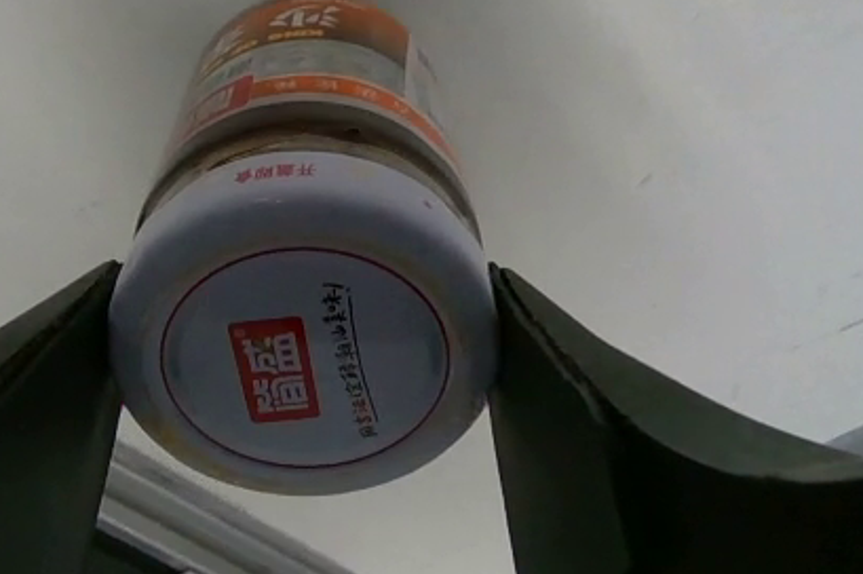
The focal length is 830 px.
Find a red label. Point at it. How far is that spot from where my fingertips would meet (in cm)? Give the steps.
Where the fingertips would meet: pixel (309, 282), depth ≈ 14.9 cm
Red label: pixel (271, 351), depth ≈ 12.6 cm
Forward = object depth − fingertip depth = 12.6 − 14.9 = -2.3 cm
Right of the fingertips ≈ -0.5 cm
Down from the fingertips ≈ 0.8 cm
Total distance = √(forward² + right² + down²) = √((-2.3)² + (-0.5)² + 0.8²) = 2.5 cm
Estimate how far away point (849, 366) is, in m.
0.307
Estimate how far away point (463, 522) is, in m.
0.374
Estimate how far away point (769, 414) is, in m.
0.324
